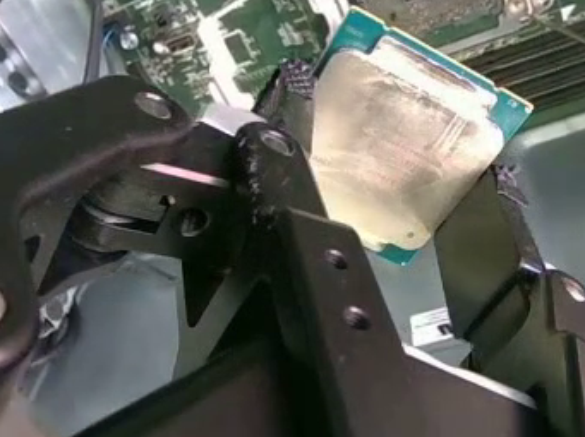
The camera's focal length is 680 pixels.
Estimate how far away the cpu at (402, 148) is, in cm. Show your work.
True span: about 4.1 cm
Endpoints: (312, 96), (470, 187)
Span in pixels = sqrt((470 - 312)^2 + (187 - 96)^2) = 182 px
Depth = focal length * true span / span in pixels = 680 * 4.1 / 182 = 15.3 cm
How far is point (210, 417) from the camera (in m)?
0.066
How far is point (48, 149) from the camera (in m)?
0.084
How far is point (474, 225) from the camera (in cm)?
14.5
